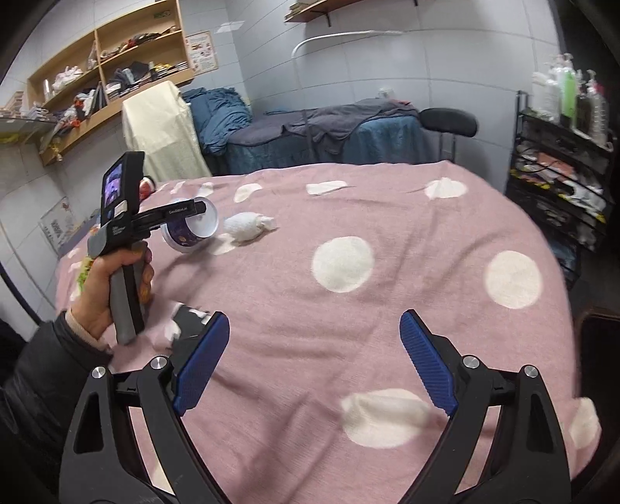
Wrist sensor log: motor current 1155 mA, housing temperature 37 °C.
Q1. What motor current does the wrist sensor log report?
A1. The log reports a motor current of 1155 mA.

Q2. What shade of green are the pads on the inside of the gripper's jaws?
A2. The pads aren't green; they are blue.

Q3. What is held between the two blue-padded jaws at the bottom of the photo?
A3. Nothing is held between them; the jaws are open and empty.

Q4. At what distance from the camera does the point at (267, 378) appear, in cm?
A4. 16 cm or so.

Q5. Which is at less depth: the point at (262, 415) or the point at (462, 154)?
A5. The point at (262, 415) is the nearer one.

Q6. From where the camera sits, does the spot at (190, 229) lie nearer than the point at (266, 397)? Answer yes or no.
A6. No.

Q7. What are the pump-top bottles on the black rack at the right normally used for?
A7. They are normally used for dispensing liquids, such as soap or lotion, by pressing the pump.

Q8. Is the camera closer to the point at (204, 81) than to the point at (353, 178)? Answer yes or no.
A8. No.

